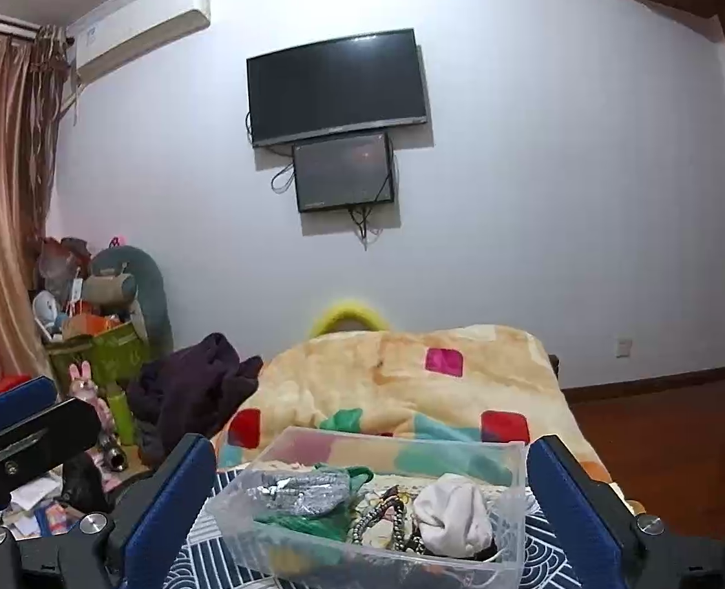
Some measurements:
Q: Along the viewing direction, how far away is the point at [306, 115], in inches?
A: About 60.0 in
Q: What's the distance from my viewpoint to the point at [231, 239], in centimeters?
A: About 173.5 cm
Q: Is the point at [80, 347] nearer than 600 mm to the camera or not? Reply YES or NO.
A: NO
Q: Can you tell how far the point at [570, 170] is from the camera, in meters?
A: About 1.490 m
